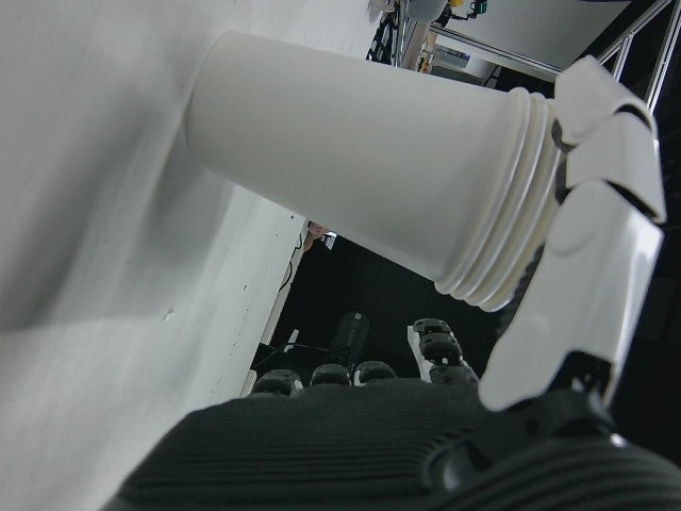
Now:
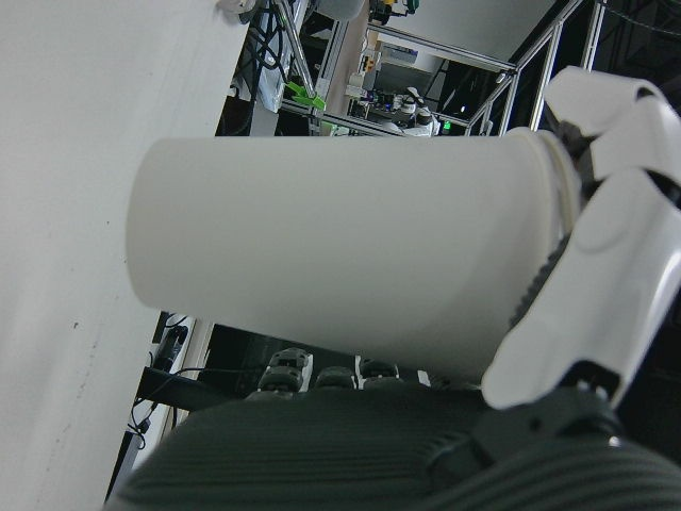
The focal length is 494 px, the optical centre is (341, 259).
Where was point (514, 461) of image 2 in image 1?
on the gripper
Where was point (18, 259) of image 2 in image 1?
[236, 220]
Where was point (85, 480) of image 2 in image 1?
hidden
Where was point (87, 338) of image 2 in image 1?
[246, 300]
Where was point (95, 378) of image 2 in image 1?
[240, 339]
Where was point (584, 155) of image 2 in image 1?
on the gripper
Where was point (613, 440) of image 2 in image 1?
on the gripper
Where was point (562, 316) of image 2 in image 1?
moved
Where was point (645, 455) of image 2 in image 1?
on the gripper
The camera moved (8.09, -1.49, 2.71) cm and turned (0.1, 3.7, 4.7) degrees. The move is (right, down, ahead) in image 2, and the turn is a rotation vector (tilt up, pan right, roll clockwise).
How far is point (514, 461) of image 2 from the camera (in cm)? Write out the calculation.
In image 1: it moves with the camera, so can't triangulate
Estimated depth ≈ 6.7 cm
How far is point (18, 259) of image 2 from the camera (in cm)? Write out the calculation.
In image 1: (236, 220)
Lens distortion: small
With the camera's turn undone = (236, 220) rotated by (-0.1, -3.7, -4.7) degrees = (199, 230)
Shift in x = 199 − 18 = 181 px
Pixels from centre = 199 − 341 = -142 px
Depth = (focal length × move right − pixels from centre × move ahead) ÷ shift = (494 × 8.09 − (-142) × 2.71) ÷ 181 = (3996.46 − (-384.82)) ÷ 181 = 4381.28 ÷ 181 = 24.2 cm
